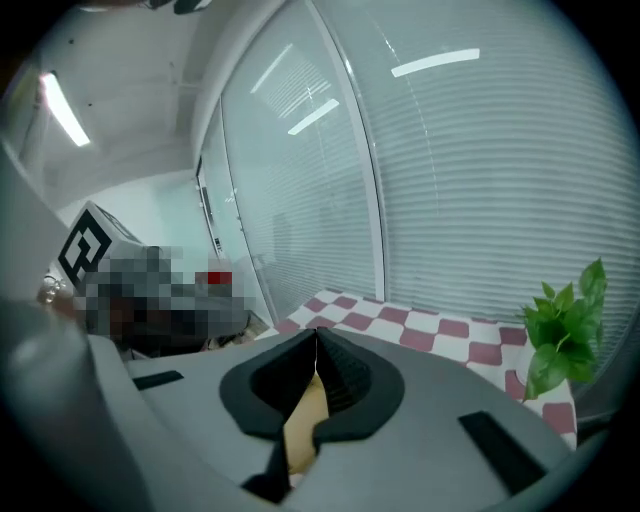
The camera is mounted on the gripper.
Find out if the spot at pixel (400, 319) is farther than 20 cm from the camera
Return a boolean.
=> true
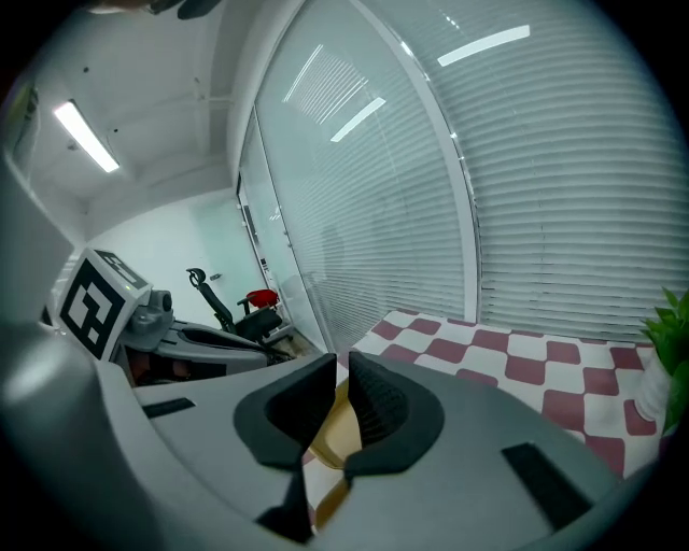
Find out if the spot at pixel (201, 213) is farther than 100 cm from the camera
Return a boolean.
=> true
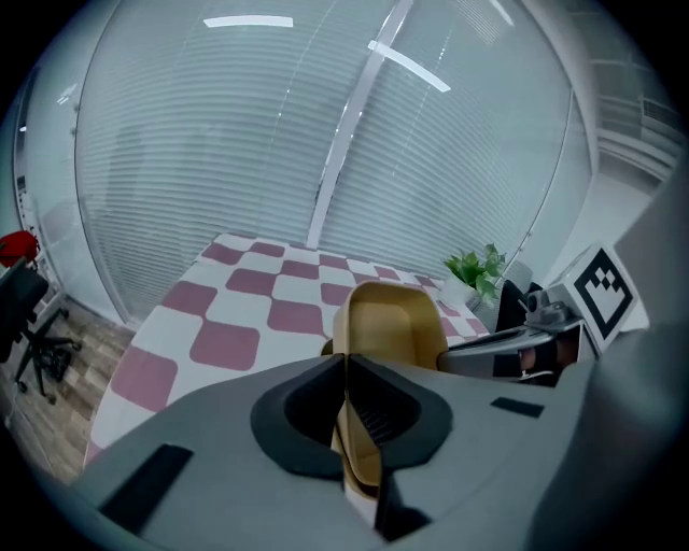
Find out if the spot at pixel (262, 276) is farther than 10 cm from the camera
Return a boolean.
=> true
